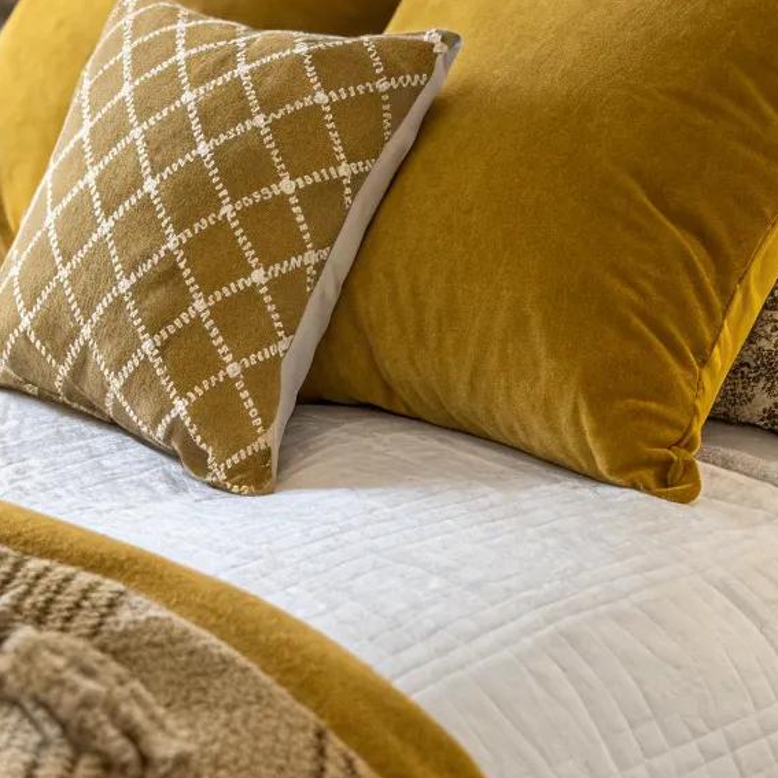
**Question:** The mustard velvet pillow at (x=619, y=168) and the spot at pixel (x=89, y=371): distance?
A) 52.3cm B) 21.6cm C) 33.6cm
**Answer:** A

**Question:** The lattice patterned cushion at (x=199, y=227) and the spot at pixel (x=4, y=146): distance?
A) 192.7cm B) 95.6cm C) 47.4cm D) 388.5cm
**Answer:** C

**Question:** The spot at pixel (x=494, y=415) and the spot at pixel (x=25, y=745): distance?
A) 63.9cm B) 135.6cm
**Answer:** A

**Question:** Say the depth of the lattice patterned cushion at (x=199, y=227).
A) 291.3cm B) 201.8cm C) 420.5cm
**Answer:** A

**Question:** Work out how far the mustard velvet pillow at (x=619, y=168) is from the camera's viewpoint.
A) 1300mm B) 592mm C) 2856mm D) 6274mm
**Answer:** C

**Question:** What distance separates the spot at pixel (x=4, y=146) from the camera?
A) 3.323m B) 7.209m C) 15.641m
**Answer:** A

